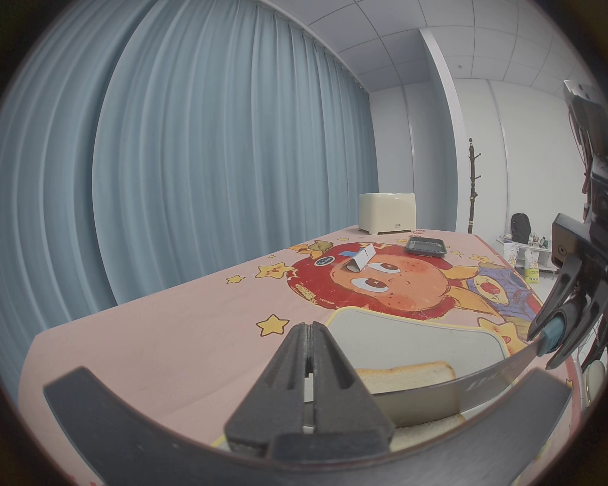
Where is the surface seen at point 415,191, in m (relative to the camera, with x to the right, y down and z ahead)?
(1.778, -0.791, 2.284)

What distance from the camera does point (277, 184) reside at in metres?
1.052

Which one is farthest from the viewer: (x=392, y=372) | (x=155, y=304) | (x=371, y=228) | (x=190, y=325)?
(x=371, y=228)

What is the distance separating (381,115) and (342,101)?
117.1 centimetres

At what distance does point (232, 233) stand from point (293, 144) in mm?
789

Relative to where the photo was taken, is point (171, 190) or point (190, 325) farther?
point (171, 190)

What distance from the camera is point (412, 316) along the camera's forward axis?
6.51 inches

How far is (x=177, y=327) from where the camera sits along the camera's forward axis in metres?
0.162

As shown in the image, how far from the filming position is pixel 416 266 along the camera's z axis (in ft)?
0.980

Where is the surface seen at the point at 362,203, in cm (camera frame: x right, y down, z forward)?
(23.9, -15.4, 65.2)

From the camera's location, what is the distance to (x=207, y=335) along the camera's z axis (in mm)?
155

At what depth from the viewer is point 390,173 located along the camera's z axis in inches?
96.81

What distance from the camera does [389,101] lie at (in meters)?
2.069

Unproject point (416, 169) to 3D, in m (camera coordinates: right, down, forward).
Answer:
(1.772, -1.134, 2.175)

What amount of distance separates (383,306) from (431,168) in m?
2.855

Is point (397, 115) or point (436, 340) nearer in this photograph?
point (436, 340)

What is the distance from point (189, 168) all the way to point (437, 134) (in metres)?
3.063

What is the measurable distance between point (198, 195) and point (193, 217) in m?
0.113

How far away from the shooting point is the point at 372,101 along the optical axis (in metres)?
2.234

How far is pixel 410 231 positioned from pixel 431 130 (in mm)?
2545

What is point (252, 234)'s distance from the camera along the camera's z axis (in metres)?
0.953

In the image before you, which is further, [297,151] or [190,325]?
[297,151]

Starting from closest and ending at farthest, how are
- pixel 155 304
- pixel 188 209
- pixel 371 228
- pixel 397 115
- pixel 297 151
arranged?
pixel 155 304 < pixel 371 228 < pixel 188 209 < pixel 297 151 < pixel 397 115
